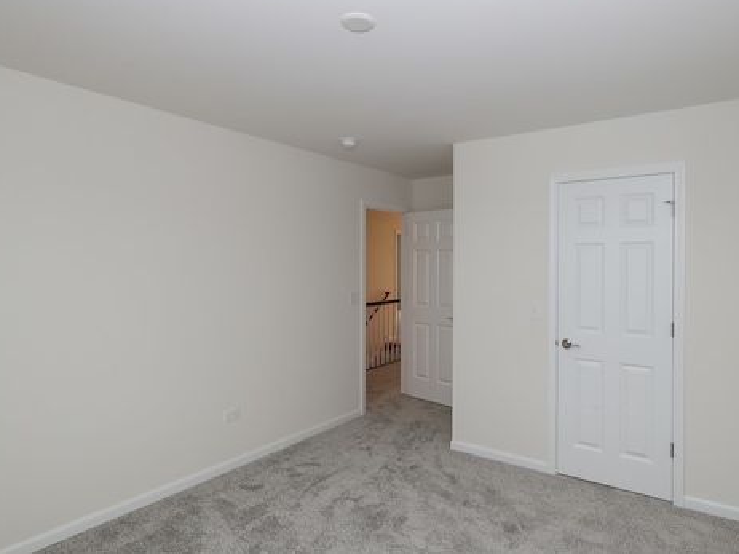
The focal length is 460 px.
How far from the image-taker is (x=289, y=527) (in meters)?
2.64

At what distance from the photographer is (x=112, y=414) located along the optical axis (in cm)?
286

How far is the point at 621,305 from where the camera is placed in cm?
287

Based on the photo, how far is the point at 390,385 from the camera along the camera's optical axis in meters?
5.67

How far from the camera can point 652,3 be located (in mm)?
1559

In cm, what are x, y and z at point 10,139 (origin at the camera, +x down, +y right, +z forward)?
(-68, -176, 246)

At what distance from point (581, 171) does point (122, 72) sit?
2.75 metres

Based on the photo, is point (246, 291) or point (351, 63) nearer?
point (351, 63)

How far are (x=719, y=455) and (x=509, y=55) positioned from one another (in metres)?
2.56

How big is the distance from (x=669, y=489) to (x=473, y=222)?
2207mm

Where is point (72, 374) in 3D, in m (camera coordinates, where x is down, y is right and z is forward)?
(0.53, -1.60, 2.70)

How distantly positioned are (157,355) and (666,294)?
10.6 ft

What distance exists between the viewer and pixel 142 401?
300cm

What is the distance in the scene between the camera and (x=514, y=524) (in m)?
2.55

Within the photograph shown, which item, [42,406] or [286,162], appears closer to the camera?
[42,406]

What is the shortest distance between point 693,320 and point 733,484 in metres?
0.97

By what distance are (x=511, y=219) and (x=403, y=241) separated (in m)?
1.88

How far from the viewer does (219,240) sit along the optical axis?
3380 millimetres

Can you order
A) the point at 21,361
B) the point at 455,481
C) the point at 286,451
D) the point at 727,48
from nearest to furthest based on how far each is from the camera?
the point at 727,48 < the point at 21,361 < the point at 455,481 < the point at 286,451

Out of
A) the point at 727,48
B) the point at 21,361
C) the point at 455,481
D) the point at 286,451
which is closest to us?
the point at 727,48

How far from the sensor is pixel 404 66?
2177mm

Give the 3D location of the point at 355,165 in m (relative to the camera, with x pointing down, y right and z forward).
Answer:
(-1.08, -0.12, 4.47)

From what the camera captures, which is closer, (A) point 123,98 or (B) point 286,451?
(A) point 123,98
